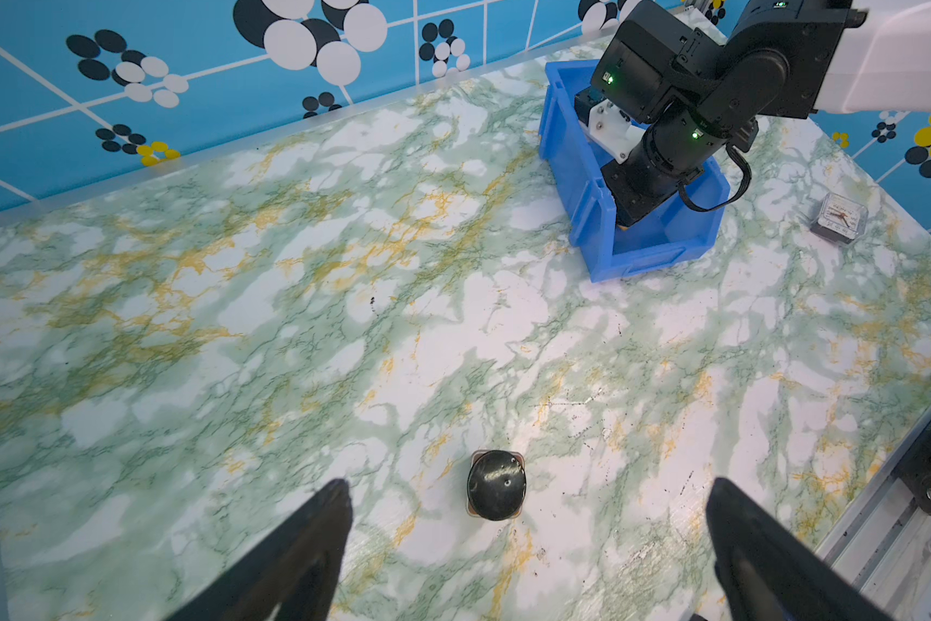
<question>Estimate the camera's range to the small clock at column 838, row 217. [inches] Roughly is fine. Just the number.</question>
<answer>21</answer>
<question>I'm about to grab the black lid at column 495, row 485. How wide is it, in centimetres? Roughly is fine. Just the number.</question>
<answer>4</answer>
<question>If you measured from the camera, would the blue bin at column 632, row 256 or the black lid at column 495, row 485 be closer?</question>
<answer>black lid</answer>
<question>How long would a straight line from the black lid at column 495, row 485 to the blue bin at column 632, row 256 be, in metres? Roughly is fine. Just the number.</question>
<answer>0.27</answer>
